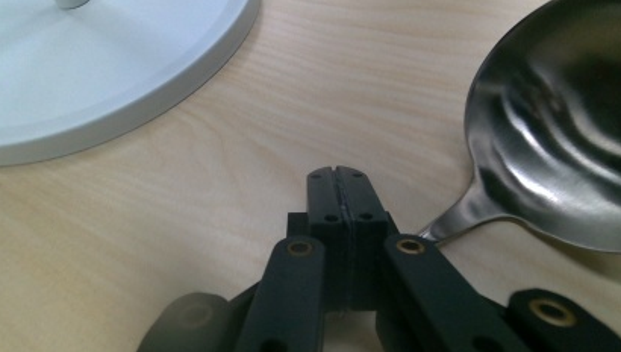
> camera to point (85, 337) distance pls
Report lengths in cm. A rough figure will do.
About 10 centimeters.
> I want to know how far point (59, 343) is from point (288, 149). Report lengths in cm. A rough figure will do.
About 10 centimeters.
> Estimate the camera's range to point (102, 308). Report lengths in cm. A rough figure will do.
About 10 centimeters.
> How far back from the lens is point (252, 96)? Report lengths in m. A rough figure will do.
About 0.15 meters.
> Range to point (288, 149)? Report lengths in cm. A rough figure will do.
About 13 centimeters.
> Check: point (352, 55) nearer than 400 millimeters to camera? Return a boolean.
True
